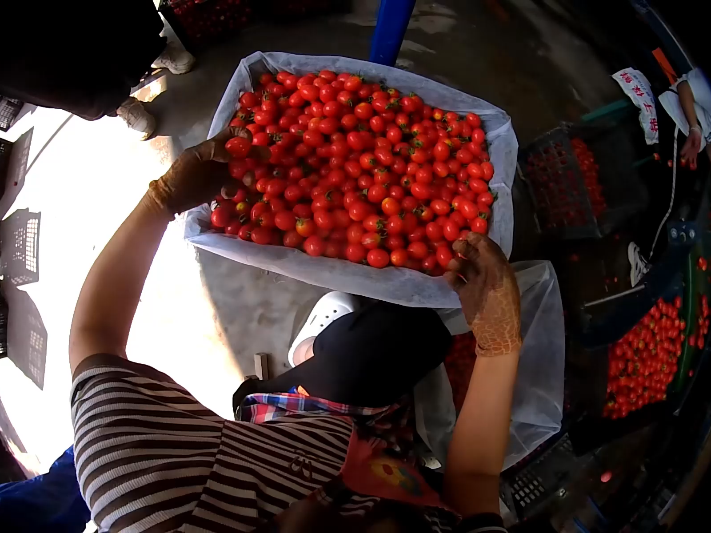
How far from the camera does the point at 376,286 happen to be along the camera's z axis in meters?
0.36

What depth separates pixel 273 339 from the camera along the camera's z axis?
2.297 ft

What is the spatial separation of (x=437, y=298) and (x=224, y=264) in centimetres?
58.5

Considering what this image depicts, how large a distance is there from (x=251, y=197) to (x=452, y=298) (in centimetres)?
32.5

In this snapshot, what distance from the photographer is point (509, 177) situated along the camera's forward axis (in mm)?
374

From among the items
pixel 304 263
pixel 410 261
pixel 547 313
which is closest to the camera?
pixel 304 263

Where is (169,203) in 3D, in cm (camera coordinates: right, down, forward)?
(-20.3, -7.3, 24.5)

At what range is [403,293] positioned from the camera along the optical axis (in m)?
0.37

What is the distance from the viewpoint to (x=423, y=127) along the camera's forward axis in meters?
0.41

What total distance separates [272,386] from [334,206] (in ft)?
1.09

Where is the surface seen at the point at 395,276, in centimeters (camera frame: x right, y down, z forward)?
(5.4, 1.3, 36.7)

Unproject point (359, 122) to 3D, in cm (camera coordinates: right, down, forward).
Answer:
(1.0, -22.6, 38.6)

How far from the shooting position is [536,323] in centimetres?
52.5

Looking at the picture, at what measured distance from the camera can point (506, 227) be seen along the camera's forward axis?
372 mm

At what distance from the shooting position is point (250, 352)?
0.69 m

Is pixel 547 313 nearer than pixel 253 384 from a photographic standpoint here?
No

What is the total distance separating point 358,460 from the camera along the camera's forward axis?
0.21m

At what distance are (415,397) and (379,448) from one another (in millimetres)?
234

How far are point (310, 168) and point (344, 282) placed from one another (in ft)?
0.61

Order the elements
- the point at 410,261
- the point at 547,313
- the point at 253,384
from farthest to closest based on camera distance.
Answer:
the point at 547,313
the point at 253,384
the point at 410,261

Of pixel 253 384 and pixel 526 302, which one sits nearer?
pixel 253 384

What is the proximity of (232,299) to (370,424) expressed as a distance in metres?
0.51
